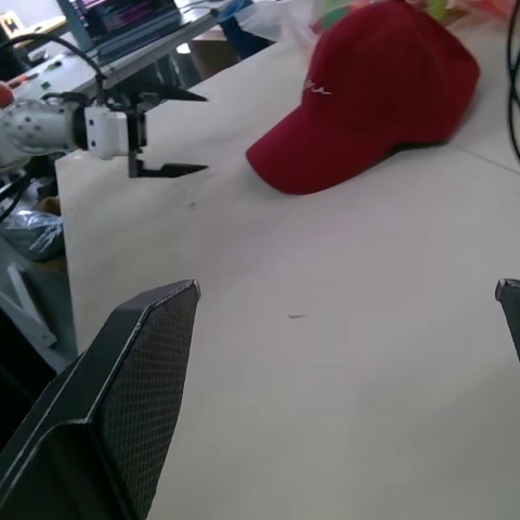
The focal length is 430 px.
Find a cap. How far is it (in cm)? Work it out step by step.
Position in the image: (377, 93)
Edges: (307, 73), (418, 144)
Apparent size = sqrt((418 - 307)**2 + (144 - 73)**2) = 132 px
Actual size ~ 14.2 cm
Depth = focal length * actual size / apparent size = 430 * 14.2 / 132 = 46.3 cm
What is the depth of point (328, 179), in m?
0.451
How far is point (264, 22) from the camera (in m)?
0.694
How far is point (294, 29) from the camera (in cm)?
69.3
